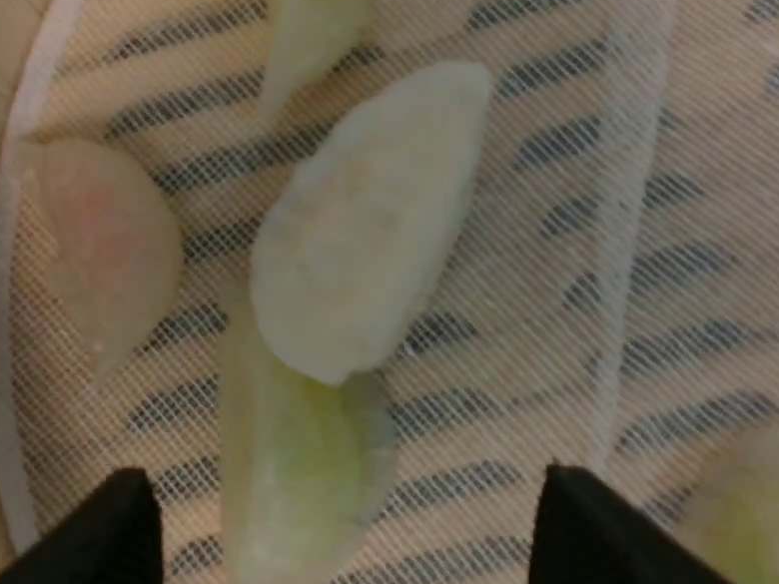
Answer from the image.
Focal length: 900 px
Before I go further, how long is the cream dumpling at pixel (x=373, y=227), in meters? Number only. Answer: 0.063
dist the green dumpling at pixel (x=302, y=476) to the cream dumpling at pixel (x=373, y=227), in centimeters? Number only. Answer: 4.5
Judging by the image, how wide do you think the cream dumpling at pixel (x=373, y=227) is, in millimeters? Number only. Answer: 31
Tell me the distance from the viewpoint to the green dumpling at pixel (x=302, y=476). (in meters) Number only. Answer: 0.156
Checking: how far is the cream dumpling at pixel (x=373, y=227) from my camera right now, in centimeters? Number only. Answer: 15.3
